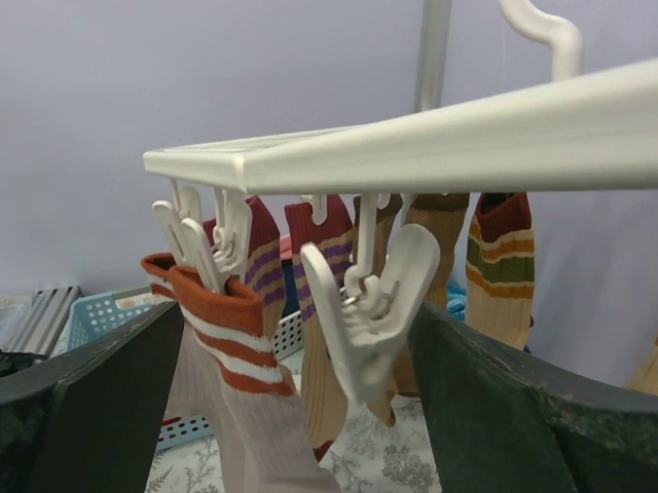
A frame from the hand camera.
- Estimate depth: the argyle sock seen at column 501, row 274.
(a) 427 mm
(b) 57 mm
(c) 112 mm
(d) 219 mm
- (a) 427 mm
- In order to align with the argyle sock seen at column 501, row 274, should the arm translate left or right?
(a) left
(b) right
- (b) right
